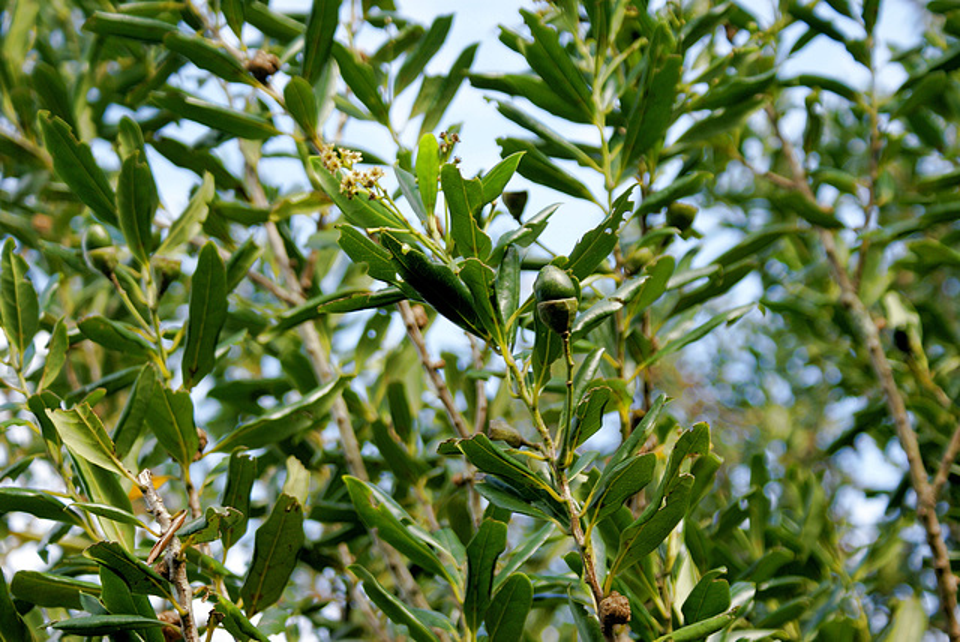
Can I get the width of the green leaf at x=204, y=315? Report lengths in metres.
0.014 metres

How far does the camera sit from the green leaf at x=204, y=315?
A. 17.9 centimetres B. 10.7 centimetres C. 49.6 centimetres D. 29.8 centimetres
C.

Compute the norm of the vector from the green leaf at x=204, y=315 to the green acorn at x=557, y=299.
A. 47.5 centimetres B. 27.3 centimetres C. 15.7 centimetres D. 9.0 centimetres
C.

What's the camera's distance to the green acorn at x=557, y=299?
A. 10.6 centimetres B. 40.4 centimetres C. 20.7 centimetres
B.

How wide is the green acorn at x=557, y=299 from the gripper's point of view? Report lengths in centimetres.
1.3 centimetres

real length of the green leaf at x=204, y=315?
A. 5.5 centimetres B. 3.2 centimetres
A.

